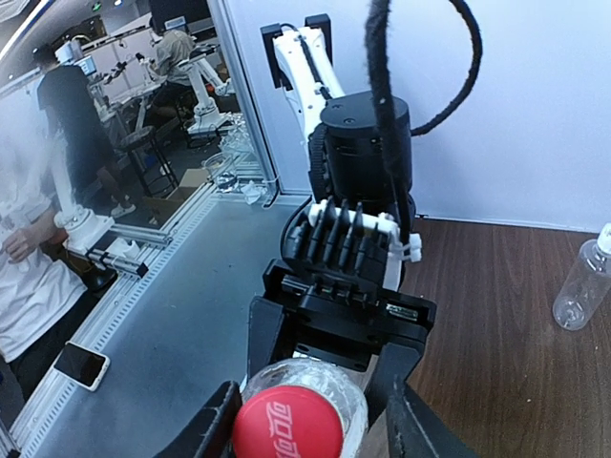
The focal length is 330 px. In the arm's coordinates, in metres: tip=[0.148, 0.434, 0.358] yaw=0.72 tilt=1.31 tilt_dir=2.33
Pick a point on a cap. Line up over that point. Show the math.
Cap: at (287, 422)
Going straight down, the gripper lands at: (315, 400)
Error right in the picture ≈ -0.005 m
Error up in the picture ≈ -0.013 m
Picture right, in the arm's axes = (cos(yaw), sin(yaw)) = (cos(0.72), sin(0.72)) = (0.752, 0.659)
Picture up, in the arm's axes = (-sin(yaw), cos(yaw)) = (-0.659, 0.752)
Move = error right × picture right + error up × picture up = -0.005 × (0.752, 0.659) + (-0.013) × (-0.659, 0.752) = (0.005, -0.013) m
Goal = tip + move = (0.148, 0.434) + (0.005, -0.013) = (0.153, 0.421) m
Length of the move = √(0.005² + (-0.013)²) = 0.014 m
Lined up before the move (within 0.02 m)? 0.014 < 0.02, so yes
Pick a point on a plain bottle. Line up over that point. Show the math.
Plain bottle: at (586, 286)
Going straight down, the gripper lands at: (315, 400)
Error right in the picture ≈ 0.338 m
Error up in the picture ≈ 0.165 m
Picture right, in the arm's axes = (cos(yaw), sin(yaw)) = (cos(0.72), sin(0.72)) = (0.752, 0.659)
Picture up, in the arm's axes = (-sin(yaw), cos(yaw)) = (-0.659, 0.752)
Move = error right × picture right + error up × picture up = 0.338 × (0.752, 0.659) + 0.165 × (-0.659, 0.752) = (0.145, 0.347) m
Goal = tip + move = (0.148, 0.434) + (0.145, 0.347) = (0.293, 0.781) m
Length of the move = √(0.145² + 0.347²) = 0.376 m
Lined up before the move (within 0.02 m)? 0.376 ≥ 0.02, so no
